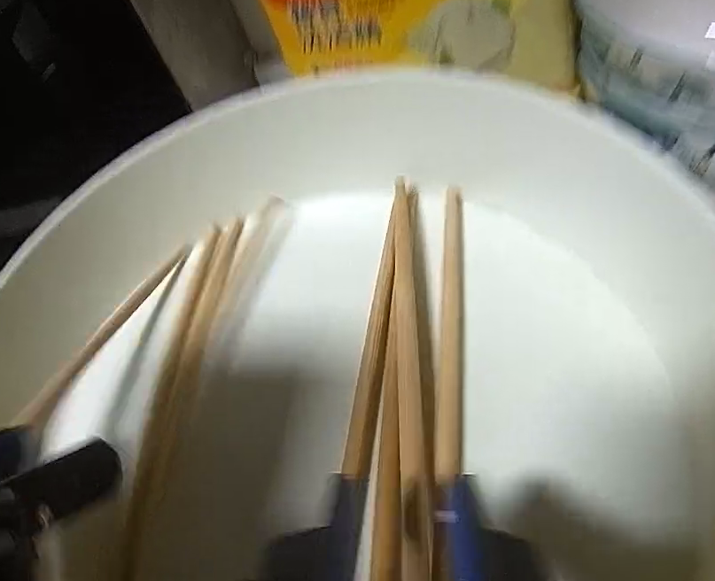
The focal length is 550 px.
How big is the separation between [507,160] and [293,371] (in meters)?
0.111

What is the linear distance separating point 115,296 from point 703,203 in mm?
242

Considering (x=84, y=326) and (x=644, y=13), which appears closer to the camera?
(x=644, y=13)

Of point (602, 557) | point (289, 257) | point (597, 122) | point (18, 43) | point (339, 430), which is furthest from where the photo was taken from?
point (18, 43)

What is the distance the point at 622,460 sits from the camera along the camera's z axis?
0.144m

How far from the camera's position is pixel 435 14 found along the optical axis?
8.03 inches

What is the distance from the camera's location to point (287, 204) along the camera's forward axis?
0.249 metres

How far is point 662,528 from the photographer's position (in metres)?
0.128

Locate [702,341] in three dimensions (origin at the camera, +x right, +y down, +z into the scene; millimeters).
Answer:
(96, 11, 131)

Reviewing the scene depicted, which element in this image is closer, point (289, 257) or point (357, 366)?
point (357, 366)

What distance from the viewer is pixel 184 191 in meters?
0.239

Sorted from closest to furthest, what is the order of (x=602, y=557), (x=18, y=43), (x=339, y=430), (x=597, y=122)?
(x=602, y=557) → (x=597, y=122) → (x=339, y=430) → (x=18, y=43)

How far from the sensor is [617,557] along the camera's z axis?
12.8cm

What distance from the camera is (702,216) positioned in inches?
4.84

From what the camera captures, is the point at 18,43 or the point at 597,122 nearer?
the point at 597,122

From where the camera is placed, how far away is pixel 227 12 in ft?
1.026

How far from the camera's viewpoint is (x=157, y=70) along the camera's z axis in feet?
0.890

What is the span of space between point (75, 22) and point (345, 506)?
11.32 inches

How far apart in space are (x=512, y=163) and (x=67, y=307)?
7.92 inches

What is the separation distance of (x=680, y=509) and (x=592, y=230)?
0.320 feet

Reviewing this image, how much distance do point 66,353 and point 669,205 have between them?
0.824 feet

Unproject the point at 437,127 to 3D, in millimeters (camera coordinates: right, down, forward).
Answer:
(30, -64, 205)

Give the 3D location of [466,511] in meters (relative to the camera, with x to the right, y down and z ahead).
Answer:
(0.022, 0.044, 0.101)
